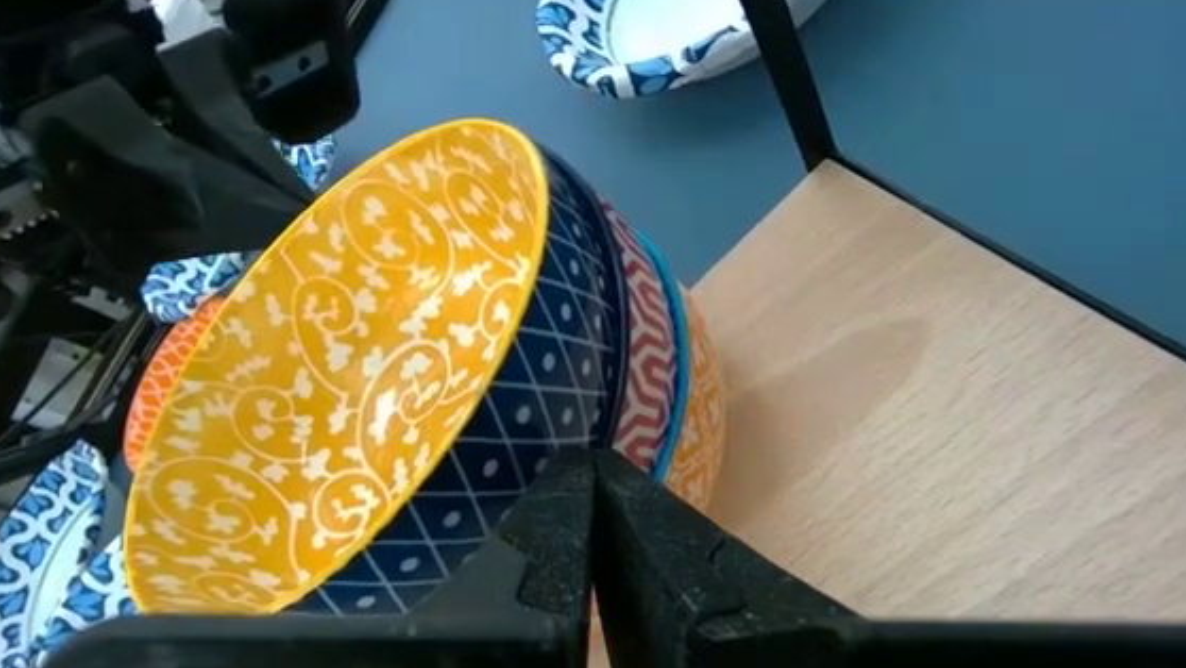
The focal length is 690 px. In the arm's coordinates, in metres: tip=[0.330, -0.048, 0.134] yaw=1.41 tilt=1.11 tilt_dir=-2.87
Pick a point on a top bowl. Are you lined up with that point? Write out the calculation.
Top bowl: at (519, 452)
Spot straight below the gripper: (866, 622)
Error right in the image ~ -0.007 m
Error up in the image ~ 0.003 m
Image right, in the arm's axes = (cos(yaw), sin(yaw)) = (cos(1.41), sin(1.41)) = (0.160, 0.987)
Image up, in the arm's axes = (-sin(yaw), cos(yaw)) = (-0.987, 0.160)
Move = error right * image right + error up * image up = -0.007 * (0.160, 0.987) + 0.003 * (-0.987, 0.160) = (-0.004, -0.006) m
Goal = tip + move = (0.330, -0.048) + (-0.004, -0.006) = (0.326, -0.054) m
Distance to move = sqrt((-0.004)**2 + (-0.006)**2) = 0.007 m
Lined up (within 0.02 m)? 0.007 < 0.02, so yes
